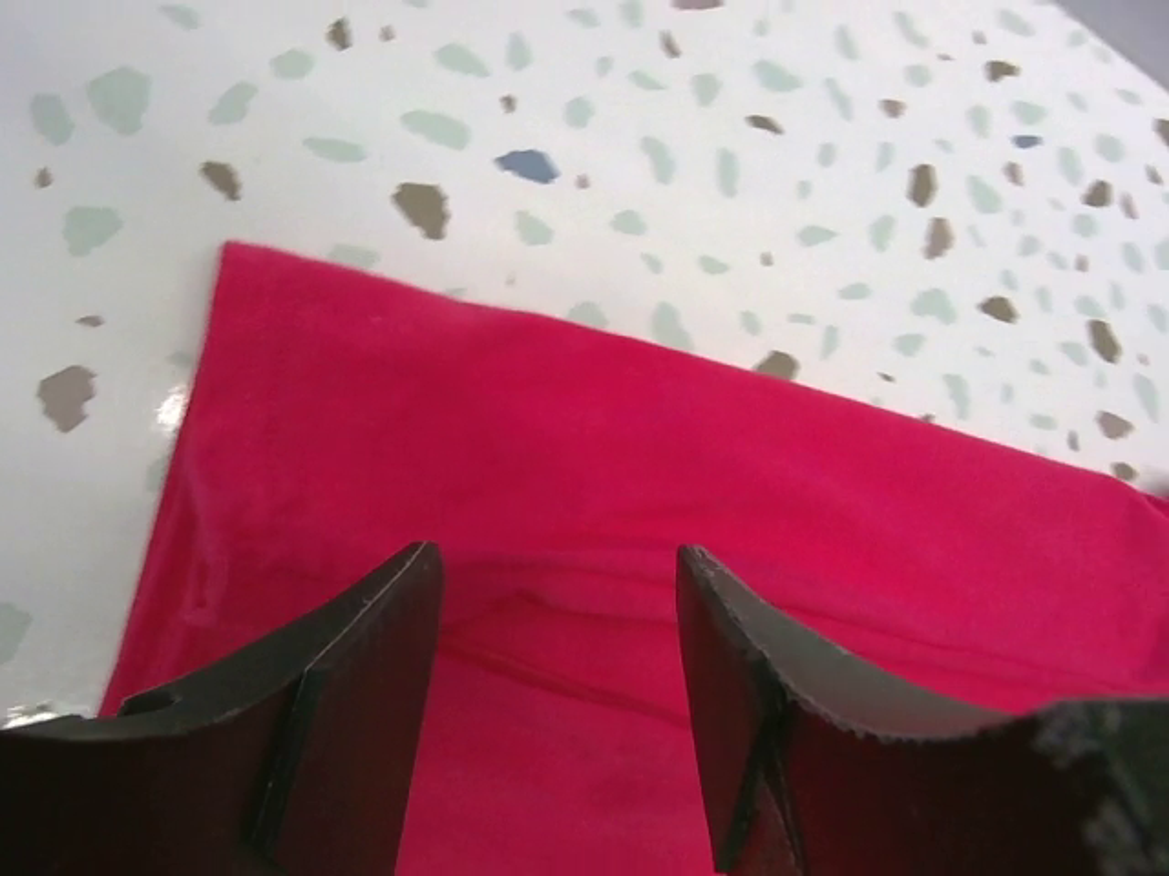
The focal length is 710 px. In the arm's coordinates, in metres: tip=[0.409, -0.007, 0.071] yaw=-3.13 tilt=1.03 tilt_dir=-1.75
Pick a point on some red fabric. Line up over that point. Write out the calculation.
Red fabric: pixel (371, 415)
Where the gripper would land: (496, 559)
Offset right in the picture ≈ -0.038 m
Offset up in the picture ≈ 0.040 m
Picture right, in the arm's axes = (cos(yaw), sin(yaw)) = (cos(-3.13), sin(-3.13)) = (-1.000, -0.012)
Picture up, in the arm's axes = (-sin(yaw), cos(yaw)) = (0.012, -1.000)
Move = offset right × picture right + offset up × picture up = -0.038 × (-1.000, -0.012) + 0.040 × (0.012, -1.000) = (0.038, -0.040) m
Goal = tip + move = (0.409, -0.007) + (0.038, -0.040) = (0.447, -0.047) m
Length of the move = √(0.038² + (-0.040)²) = 0.055 m
Lined up already (within 0.02 m)? 0.055 ≥ 0.02, so no
